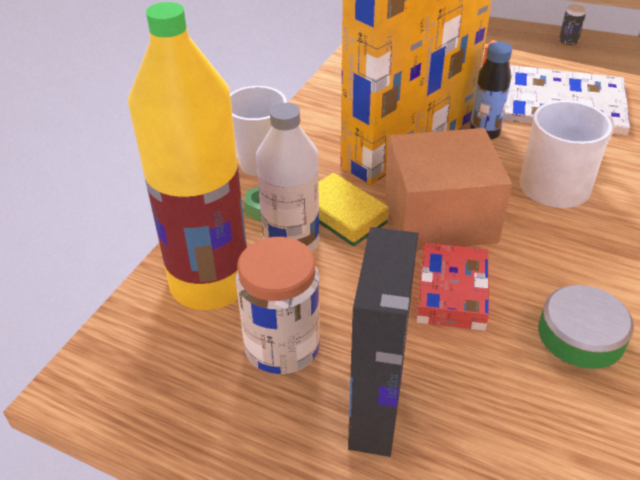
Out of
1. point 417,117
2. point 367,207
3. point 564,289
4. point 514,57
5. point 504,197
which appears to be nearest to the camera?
point 564,289

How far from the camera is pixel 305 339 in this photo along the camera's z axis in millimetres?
666

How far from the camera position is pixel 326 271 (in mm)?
794

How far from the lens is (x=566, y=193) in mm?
852

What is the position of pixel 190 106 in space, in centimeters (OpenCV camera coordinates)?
(-10.7, -11.0, 59.4)

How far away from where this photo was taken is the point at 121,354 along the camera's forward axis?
2.341 ft

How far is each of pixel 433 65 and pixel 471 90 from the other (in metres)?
0.117

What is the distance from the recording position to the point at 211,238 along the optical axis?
68.9 centimetres

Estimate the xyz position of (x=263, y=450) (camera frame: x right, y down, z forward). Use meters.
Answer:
(-0.050, 0.186, 0.636)

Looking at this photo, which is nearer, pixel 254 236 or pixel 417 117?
pixel 254 236

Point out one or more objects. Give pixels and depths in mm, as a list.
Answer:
- mug (564, 161): 822 mm
- sponge (349, 210): 827 mm

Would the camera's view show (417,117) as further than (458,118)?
No

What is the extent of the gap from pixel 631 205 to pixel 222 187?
0.510 m

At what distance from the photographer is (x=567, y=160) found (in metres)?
0.820

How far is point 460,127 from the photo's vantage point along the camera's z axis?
991mm

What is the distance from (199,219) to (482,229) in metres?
0.323

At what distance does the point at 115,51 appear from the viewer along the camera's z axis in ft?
8.460

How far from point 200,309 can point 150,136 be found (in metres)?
0.217
